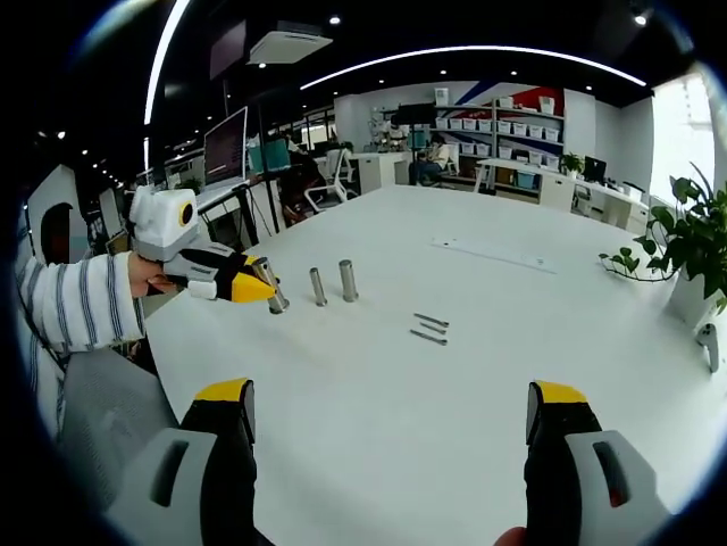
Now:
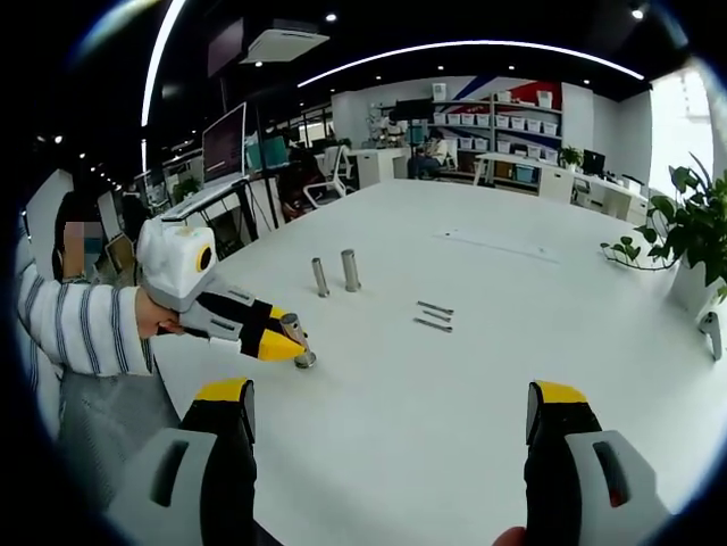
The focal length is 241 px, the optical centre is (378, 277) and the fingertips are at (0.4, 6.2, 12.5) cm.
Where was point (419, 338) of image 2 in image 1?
[415, 349]
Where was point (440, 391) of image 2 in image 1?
[434, 402]
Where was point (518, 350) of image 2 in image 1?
[513, 362]
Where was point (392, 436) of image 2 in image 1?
[388, 443]
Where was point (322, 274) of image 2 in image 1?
[319, 284]
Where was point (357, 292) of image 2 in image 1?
[354, 302]
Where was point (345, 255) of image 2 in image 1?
[343, 265]
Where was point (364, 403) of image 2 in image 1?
[361, 410]
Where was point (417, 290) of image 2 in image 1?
[414, 300]
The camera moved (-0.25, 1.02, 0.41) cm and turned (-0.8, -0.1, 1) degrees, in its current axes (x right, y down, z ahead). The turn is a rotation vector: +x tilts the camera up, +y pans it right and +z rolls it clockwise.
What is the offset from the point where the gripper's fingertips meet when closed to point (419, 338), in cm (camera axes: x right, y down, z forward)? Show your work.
Match in image 1: (415, 349)
Lens distortion: small
Corrected for the turn = (415, 349) rotated by (0.8, 0.1, -1) degrees = (416, 345)
Disparity in y = 345 - 338 = 7 px, too small to triangulate
Depth by eye ≈ 28.3 cm
Right of the camera ≈ 4.9 cm
Down from the camera ≈ 7.3 cm
Offset = (right, down, depth) - fingertips = (4.9, 7.3, 28.3) - (0.4, 6.2, 12.5) = (4.5, 1.1, 15.8) cm
Between the fingers? no
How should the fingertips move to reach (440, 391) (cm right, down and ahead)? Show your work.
Match in image 1: (434, 402)
Lens distortion: too large to triangulate
Depth by eye ≈ 21.6 cm
Right of the camera ≈ 6.1 cm
Down from the camera ≈ 11.4 cm
Offset = (right, down, depth) - fingertips = (6.1, 11.4, 21.6) - (0.4, 6.2, 12.5) = (5.7, 5.2, 9.1) cm
Between the fingers? no
